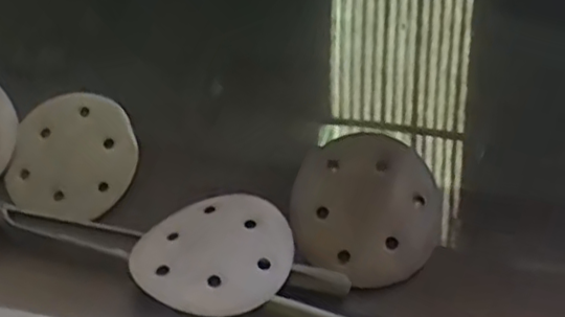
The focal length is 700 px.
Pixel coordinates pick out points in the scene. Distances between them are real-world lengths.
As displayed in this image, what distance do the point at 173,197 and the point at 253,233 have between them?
9.1cm

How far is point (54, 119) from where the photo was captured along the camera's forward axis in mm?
619

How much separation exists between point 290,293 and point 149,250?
0.113m

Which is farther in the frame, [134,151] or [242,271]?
[134,151]

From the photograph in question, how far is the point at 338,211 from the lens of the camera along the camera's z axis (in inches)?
22.05

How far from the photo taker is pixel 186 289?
0.500 metres

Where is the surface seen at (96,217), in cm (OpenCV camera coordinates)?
(-15.7, 5.0, 59.4)

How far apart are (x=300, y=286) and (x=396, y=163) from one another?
0.405 ft

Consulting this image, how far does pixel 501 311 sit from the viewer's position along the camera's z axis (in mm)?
538

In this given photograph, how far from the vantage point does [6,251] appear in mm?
574

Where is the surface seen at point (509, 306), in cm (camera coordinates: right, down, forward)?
(17.4, 11.3, 54.1)

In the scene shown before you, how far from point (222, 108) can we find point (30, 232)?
0.196 metres

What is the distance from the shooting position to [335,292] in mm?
531

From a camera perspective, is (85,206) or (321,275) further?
(85,206)

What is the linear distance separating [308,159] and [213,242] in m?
0.104

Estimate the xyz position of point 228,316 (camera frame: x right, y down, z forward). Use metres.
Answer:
(-0.038, 0.112, 0.496)

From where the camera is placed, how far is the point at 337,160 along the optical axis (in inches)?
22.35

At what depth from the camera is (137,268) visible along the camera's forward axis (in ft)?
1.717

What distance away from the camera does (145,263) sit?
52.5 cm

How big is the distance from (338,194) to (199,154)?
12.9 centimetres
